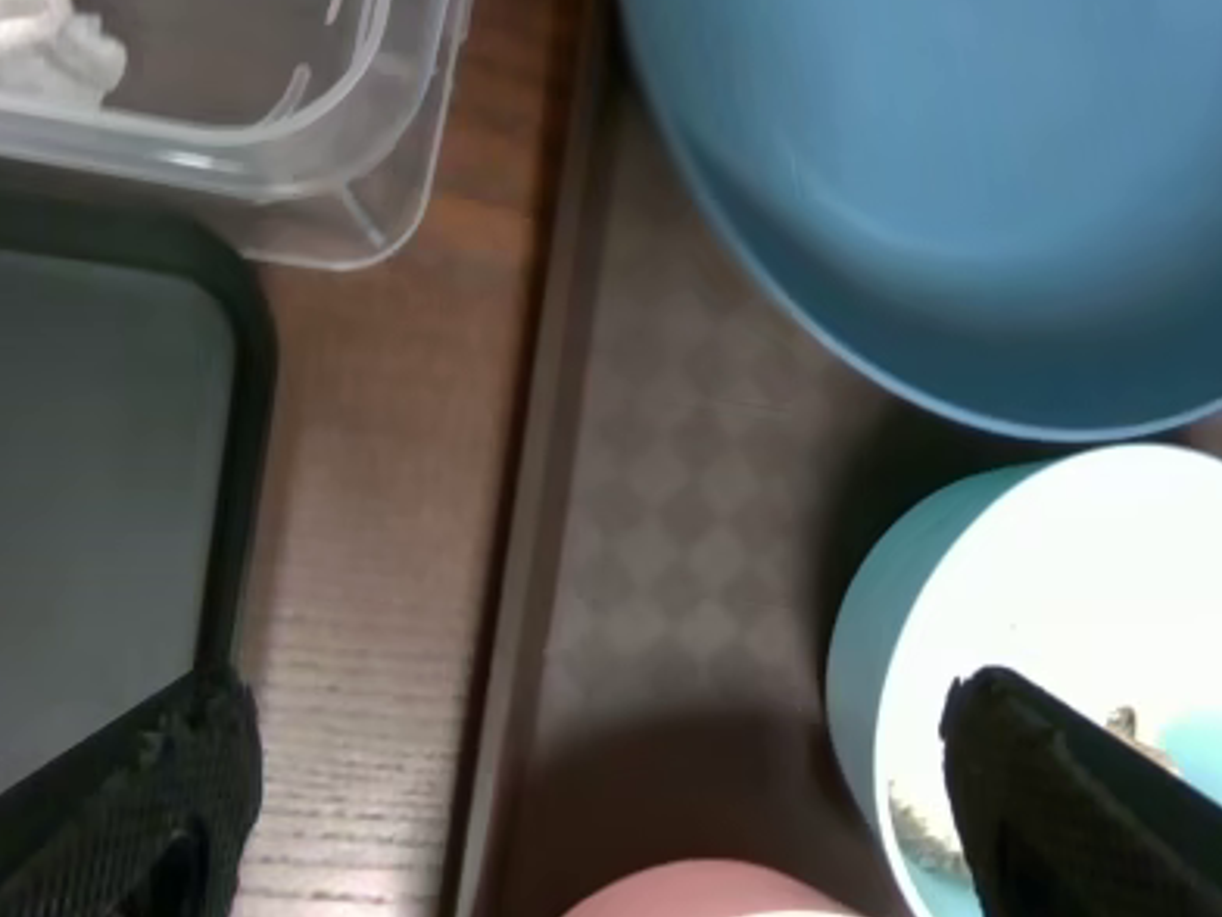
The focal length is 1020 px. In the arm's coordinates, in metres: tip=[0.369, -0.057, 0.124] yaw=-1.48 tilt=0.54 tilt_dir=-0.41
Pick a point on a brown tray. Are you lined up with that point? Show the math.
Brown tray: pixel (721, 472)
Going straight down, the gripper lands at: (428, 522)
Gap right in the image ≈ 0.068 m
Gap up in the image ≈ 0.011 m
Image right, in the arm's axes = (cos(yaw), sin(yaw)) = (cos(-1.48), sin(-1.48)) = (0.091, -0.996)
Image up, in the arm's axes = (-sin(yaw), cos(yaw)) = (0.996, 0.091)
Move = gap right * image right + gap up * image up = 0.068 * (0.091, -0.996) + 0.011 * (0.996, 0.091) = (0.017, -0.067) m
Goal = tip + move = (0.369, -0.057) + (0.017, -0.067) = (0.386, -0.124) m
Length of the move = sqrt(0.017^2 + (-0.067)^2) = 0.069 m
Lined up (within 0.02 m)? 0.069 >= 0.02, so no
